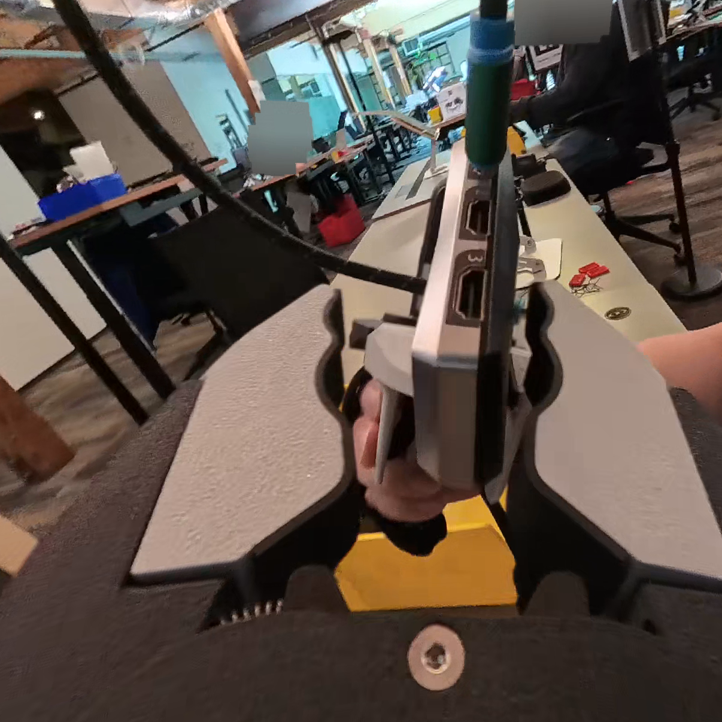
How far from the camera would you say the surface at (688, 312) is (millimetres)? 1640
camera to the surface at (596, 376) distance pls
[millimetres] 88
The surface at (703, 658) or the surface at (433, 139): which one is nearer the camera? surface at (703, 658)
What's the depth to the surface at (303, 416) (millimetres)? 87
